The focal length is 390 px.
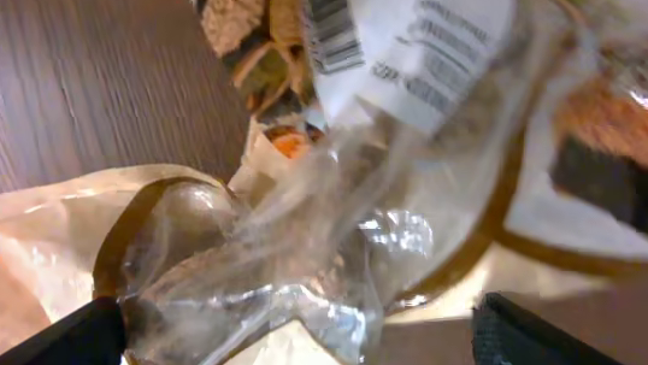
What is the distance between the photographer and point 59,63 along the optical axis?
0.453 ft

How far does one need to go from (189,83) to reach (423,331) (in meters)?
0.12

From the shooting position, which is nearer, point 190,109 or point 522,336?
point 522,336

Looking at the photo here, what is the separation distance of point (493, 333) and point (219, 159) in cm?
9.9

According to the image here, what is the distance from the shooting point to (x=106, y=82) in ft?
0.45

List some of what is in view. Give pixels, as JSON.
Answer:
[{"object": "crinkled packet", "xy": [405, 72]}]

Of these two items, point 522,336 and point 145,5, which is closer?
point 522,336

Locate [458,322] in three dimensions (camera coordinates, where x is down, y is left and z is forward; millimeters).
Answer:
(49, -47, 139)

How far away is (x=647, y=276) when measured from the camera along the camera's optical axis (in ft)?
0.44

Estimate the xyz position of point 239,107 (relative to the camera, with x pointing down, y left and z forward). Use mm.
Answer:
(-26, 30, 136)

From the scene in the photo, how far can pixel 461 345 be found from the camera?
141mm

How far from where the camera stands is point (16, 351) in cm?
6.5

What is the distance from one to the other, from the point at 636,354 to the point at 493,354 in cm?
8.5

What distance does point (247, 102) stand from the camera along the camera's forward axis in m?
0.13

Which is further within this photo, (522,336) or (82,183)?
(82,183)

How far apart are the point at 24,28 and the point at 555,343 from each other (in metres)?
0.19

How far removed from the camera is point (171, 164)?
0.457 feet

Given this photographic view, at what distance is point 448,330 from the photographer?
0.14 m
